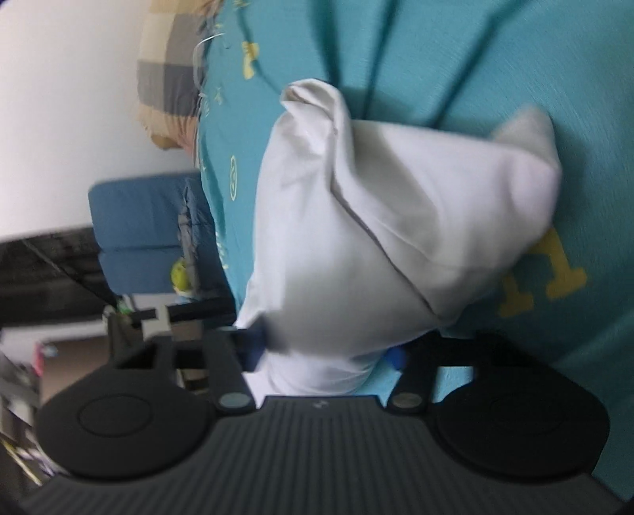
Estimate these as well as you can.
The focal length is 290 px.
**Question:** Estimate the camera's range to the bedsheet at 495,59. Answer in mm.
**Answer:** Approx. 90 millimeters.

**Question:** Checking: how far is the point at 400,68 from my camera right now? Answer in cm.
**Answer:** Approx. 13.5 centimeters.

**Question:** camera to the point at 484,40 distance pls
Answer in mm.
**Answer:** Approx. 91 millimeters.

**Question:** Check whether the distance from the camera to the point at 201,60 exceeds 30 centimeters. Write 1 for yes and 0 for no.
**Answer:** 1

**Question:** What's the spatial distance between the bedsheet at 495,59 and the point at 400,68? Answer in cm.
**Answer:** Approx. 5.7 centimeters.

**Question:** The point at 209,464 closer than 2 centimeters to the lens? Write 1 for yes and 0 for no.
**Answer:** 0

